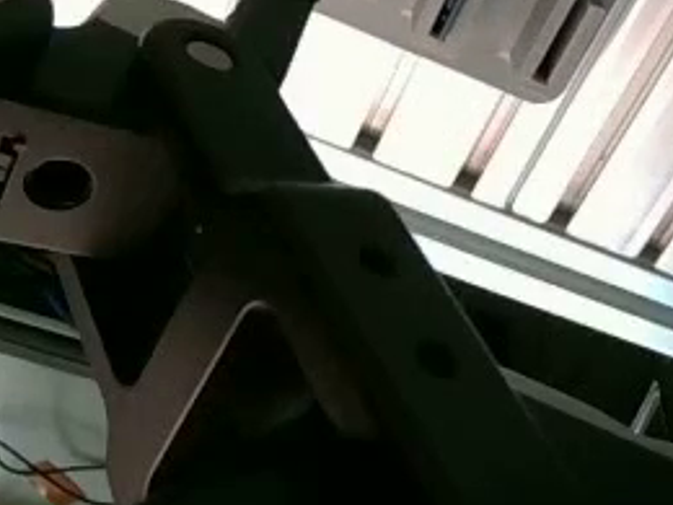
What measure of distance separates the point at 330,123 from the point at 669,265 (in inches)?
5.64

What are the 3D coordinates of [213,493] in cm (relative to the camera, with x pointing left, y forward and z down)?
(0.8, 7.3, 1.6)

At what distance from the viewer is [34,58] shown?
10.6 centimetres

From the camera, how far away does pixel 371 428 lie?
0.255 feet

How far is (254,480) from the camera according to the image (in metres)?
0.07

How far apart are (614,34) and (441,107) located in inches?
2.58

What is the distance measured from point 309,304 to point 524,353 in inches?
56.64

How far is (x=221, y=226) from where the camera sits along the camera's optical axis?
9.6 centimetres

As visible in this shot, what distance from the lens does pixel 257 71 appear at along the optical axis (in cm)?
11.4

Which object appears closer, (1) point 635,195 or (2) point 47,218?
(2) point 47,218

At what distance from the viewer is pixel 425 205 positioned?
0.39 m

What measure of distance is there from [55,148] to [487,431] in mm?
54

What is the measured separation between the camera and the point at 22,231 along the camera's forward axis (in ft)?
0.36

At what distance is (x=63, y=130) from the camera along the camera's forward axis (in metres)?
0.10

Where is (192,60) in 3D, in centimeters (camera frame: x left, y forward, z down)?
(1.5, 11.1, -2.0)

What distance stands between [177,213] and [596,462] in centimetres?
5.1

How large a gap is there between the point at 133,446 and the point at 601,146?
11.23 inches

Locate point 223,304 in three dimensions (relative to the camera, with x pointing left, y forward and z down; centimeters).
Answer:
(1.0, 9.6, 0.5)

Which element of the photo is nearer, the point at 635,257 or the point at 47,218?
the point at 47,218

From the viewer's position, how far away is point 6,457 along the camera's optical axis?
1.50 meters
